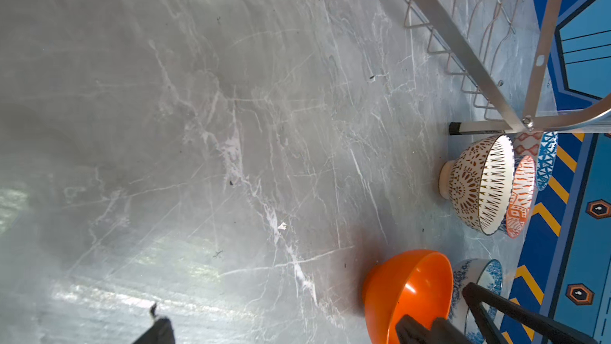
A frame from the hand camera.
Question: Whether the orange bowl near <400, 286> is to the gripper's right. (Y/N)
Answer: Y

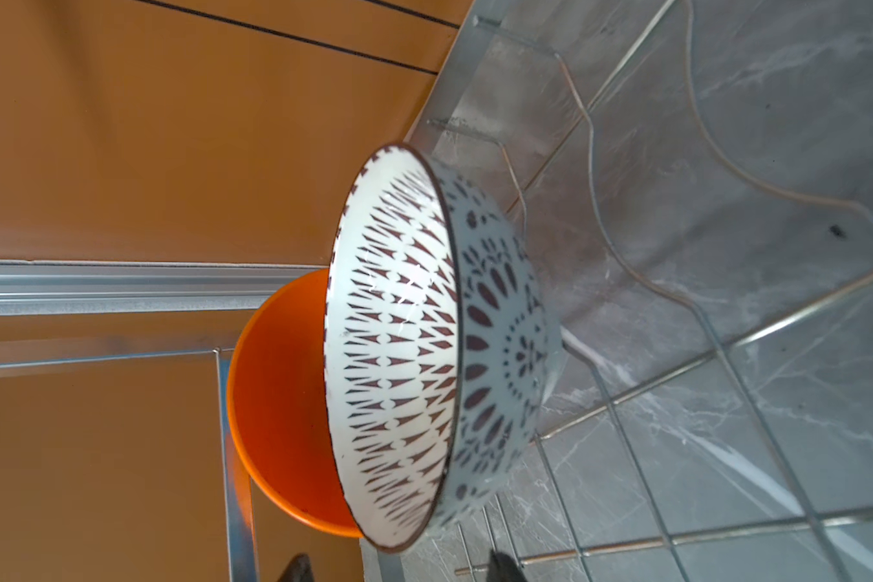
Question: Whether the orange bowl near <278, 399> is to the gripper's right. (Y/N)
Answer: N

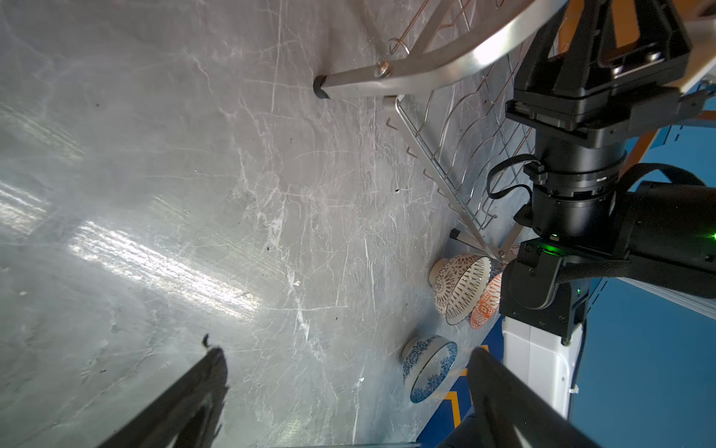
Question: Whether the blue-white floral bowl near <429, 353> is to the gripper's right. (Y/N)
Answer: Y

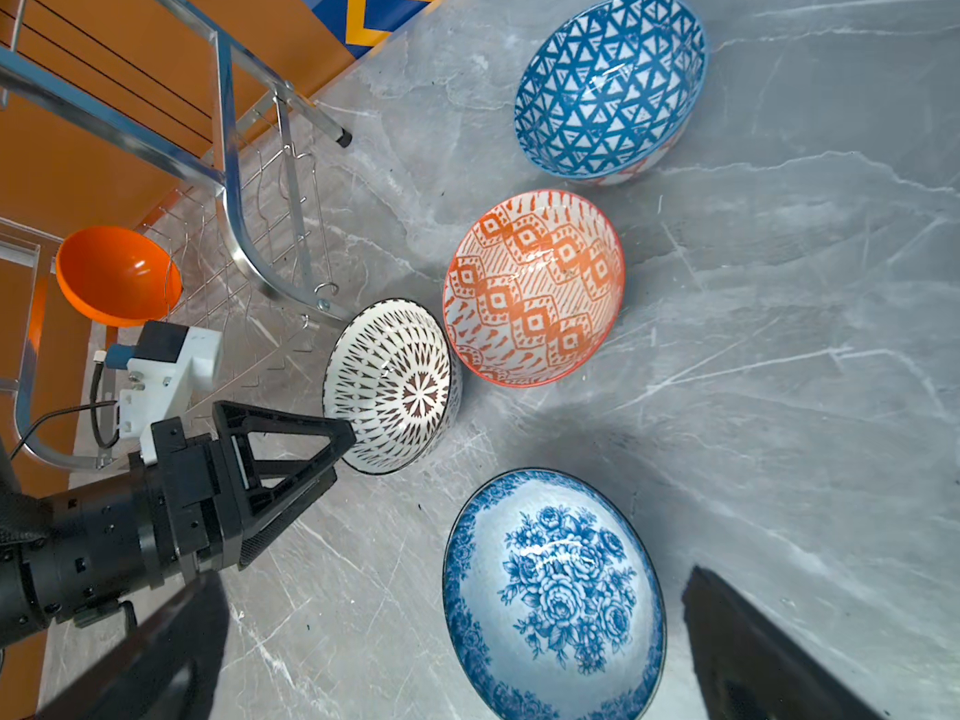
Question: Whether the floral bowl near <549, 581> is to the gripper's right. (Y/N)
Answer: Y

